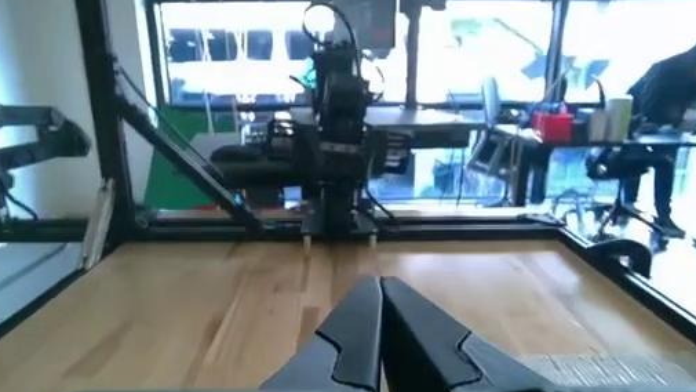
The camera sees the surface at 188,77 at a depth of 321 centimeters.
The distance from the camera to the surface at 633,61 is 329 centimeters.
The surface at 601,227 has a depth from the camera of 310 centimeters.
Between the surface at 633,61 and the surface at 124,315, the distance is 380 centimeters.
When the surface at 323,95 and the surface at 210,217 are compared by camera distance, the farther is the surface at 210,217.
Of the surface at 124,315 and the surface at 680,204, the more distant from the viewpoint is the surface at 680,204.
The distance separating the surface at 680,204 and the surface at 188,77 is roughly 394 centimeters.
